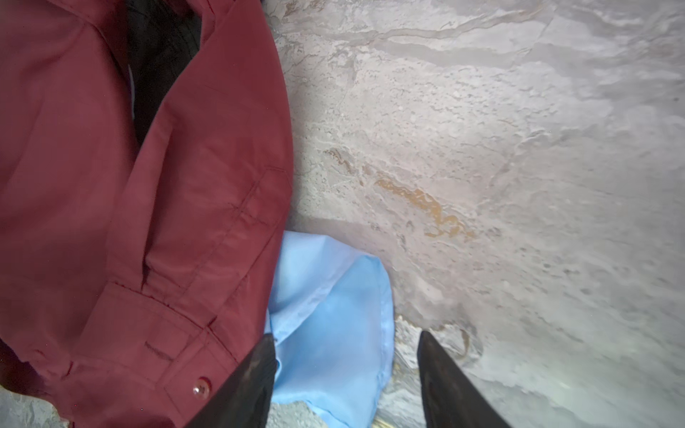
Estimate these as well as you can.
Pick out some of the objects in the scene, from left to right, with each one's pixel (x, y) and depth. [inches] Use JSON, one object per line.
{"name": "dark red shirt", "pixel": [131, 276], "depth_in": 5.5}
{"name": "light blue cloth", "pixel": [330, 320], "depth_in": 6.2}

